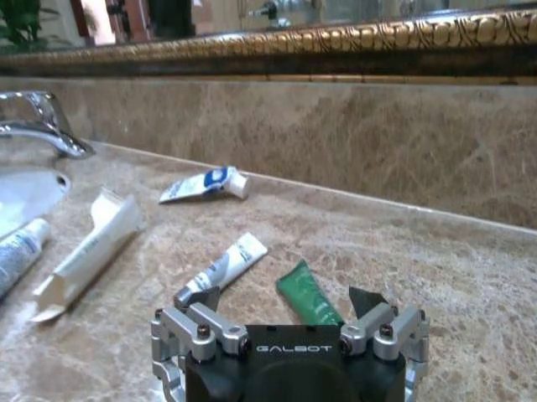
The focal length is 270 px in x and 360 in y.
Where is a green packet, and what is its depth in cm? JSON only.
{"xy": [297, 286], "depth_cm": 26.9}
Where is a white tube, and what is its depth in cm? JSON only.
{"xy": [116, 217], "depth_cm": 34.4}
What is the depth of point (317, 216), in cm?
38.0
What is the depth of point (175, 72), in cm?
51.6
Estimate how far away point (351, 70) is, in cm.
36.1
